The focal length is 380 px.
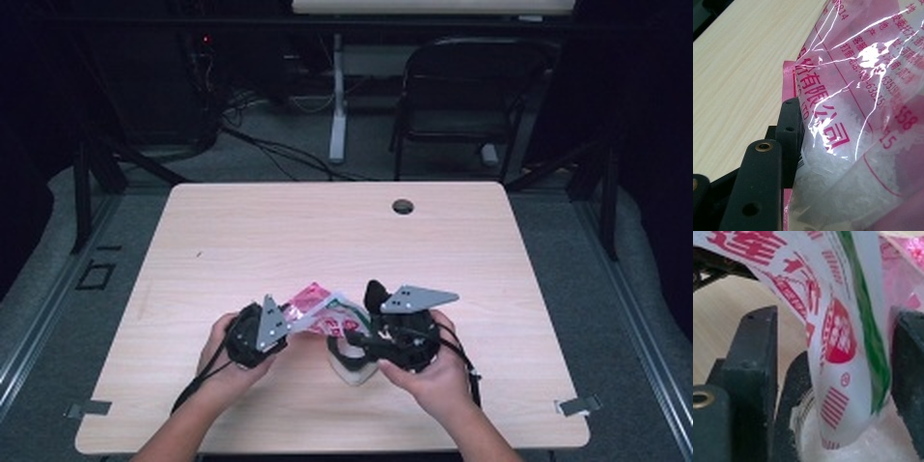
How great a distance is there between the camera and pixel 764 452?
8.0 centimetres

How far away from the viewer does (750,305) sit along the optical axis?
1.021 ft

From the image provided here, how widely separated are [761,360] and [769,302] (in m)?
0.237

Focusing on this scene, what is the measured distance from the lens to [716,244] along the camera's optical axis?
0.133 metres

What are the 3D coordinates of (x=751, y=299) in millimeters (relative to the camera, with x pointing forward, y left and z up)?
(315, 47, 40)

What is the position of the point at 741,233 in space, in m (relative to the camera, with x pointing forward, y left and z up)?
(0.123, 0.022, 0.037)

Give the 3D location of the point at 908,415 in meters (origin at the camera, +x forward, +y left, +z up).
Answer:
(0.090, -0.023, -0.016)

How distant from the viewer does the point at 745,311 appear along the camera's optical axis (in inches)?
12.14

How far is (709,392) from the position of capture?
7.1 centimetres

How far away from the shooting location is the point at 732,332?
11.70 inches

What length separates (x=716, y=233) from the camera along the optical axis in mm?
128

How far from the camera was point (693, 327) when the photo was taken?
0.307 m

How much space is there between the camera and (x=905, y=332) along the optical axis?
3.56 inches
